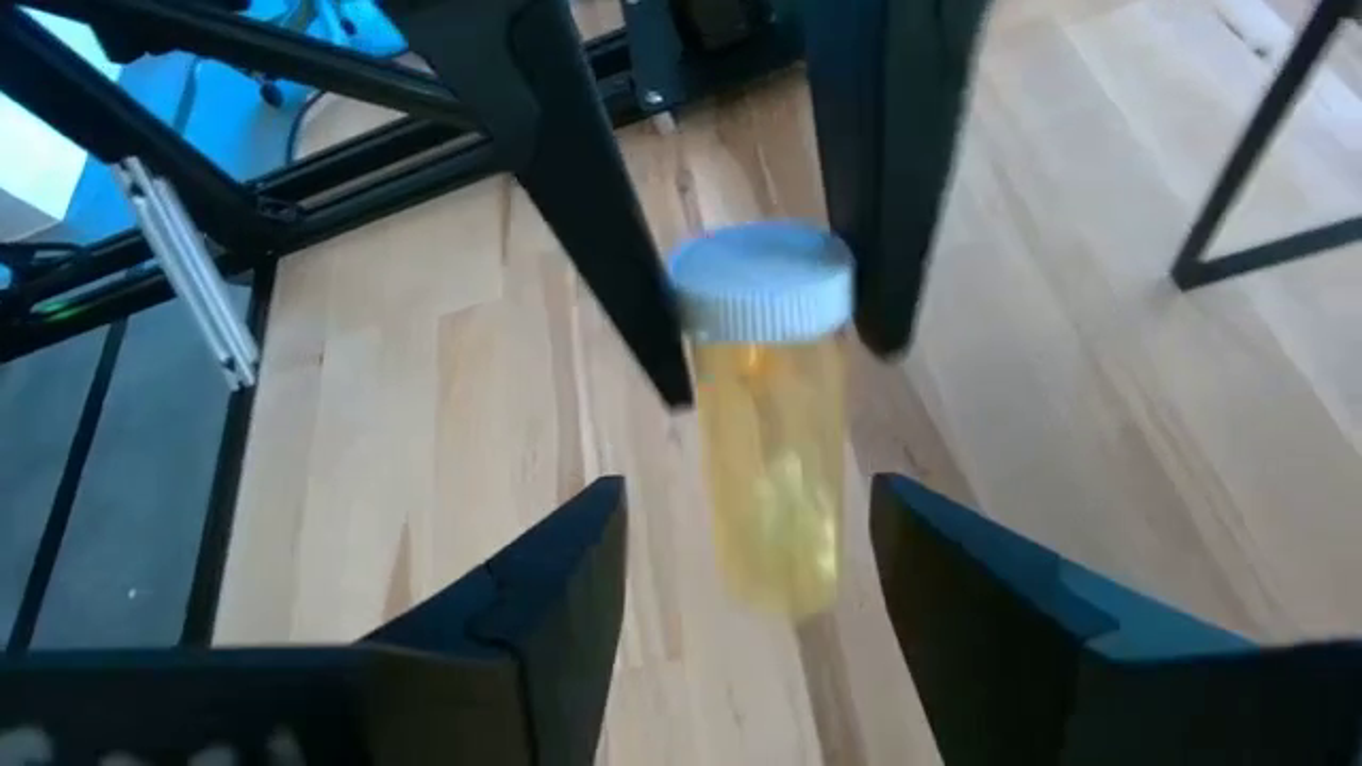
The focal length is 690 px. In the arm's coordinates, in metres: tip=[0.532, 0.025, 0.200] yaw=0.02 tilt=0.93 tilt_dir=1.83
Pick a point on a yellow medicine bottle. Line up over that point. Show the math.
Yellow medicine bottle: at (750, 320)
Spot straight below the gripper: (760, 501)
Gap right in the picture ≈ 0.008 m
Gap up in the picture ≈ 0.007 m
Picture right, in the arm's axes = (cos(yaw), sin(yaw)) = (cos(0.02), sin(0.02)) = (1.000, 0.020)
Picture up, in the arm's axes = (-sin(yaw), cos(yaw)) = (-0.020, 1.000)
Move = gap right × picture right + gap up × picture up = 0.008 × (1.000, 0.020) + 0.007 × (-0.020, 1.000) = (0.008, 0.007) m
Goal = tip + move = (0.532, 0.025) + (0.008, 0.007) = (0.540, 0.032) m
Distance to move = √(0.008² + 0.007²) = 0.011 m
Lined up before moving (within 0.02 m)? 0.011 < 0.02, so yes
